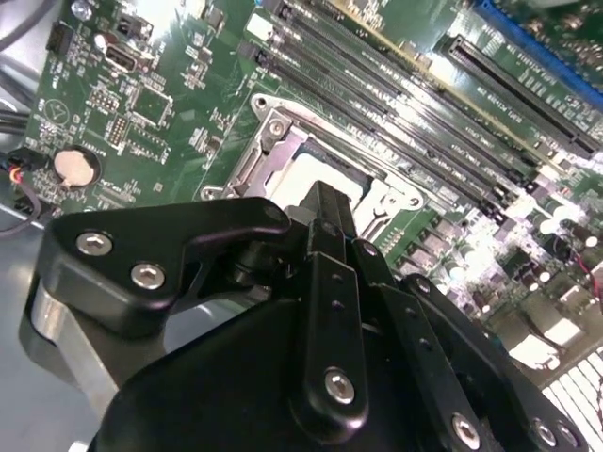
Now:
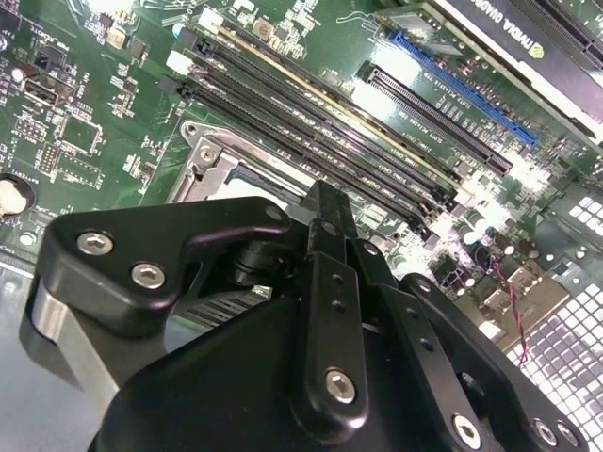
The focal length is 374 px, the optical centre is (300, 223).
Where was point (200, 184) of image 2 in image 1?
[266, 158]
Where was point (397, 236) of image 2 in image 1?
[465, 224]
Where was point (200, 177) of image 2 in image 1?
[266, 152]
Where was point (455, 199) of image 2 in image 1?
[535, 181]
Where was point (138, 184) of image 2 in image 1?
[202, 159]
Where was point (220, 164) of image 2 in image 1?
[289, 138]
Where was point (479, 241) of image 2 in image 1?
[554, 233]
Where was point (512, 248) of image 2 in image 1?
[594, 239]
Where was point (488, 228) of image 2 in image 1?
[563, 220]
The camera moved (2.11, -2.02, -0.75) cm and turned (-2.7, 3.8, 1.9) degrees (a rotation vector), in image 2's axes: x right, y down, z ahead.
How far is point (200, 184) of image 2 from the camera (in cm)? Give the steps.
Match in image 1: (266, 158)
Lens distortion: small
Corrected for the turn = (266, 158) rotated by (2.7, -3.8, -1.9) degrees = (238, 141)
Parallax in y = 141 − 184 = -43 px
Pixels from centre = 141 − 223 = -82 px
Depth = (focal length × move down − pixels from centre × move ahead) ÷ parallax = (374 × (-2.02) − (-82) × (-0.75)) ÷ (-43) = (-755.48 − 61.5) ÷ (-43) = -816.98 ÷ (-43) = 19.0 cm
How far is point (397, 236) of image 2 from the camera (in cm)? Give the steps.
Match in image 1: (465, 224)
Lens distortion: small
Corrected for the turn = (465, 224) rotated by (2.7, -3.8, -1.9) degrees = (436, 202)
Parallax in x = 436 − 397 = 39 px
Pixels from centre = 436 − 300 = 136 px
Depth = (focal length × move right − pixels from centre × move ahead) ÷ parallax = (374 × 2.11 − 136 × (-0.75)) ÷ 39 = (789.14 − (-102)) ÷ 39 = 891.14 ÷ 39 = 22.8 cm
